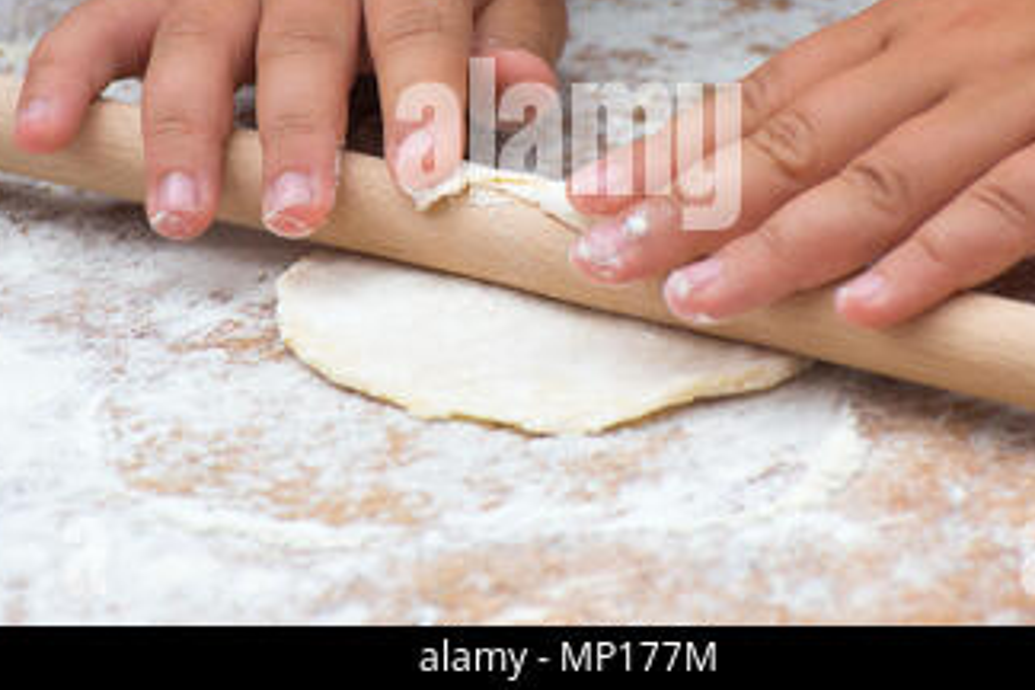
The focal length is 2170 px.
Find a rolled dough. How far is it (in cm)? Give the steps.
Pixel: (496, 349)
Opposite edges: (279, 317), (803, 368)
Size in the image = sqrt((803 - 279)^2 + (368 - 317)^2) = 526 px
Physical size: about 9.3 cm
Distance = focal length * physical size / size in the image = 2170 * 9.3 / 526 = 38.4 cm
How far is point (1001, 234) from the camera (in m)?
0.364
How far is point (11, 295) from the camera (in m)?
0.406
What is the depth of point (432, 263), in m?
0.399
